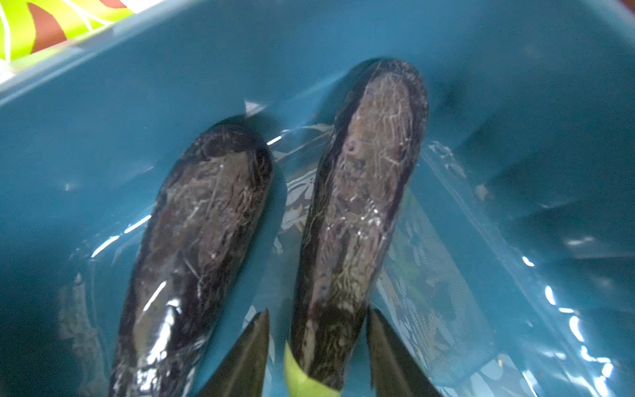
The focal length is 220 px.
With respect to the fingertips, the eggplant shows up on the right side of the frame.
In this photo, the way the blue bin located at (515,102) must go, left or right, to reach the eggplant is left.
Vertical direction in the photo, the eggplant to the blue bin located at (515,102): up.
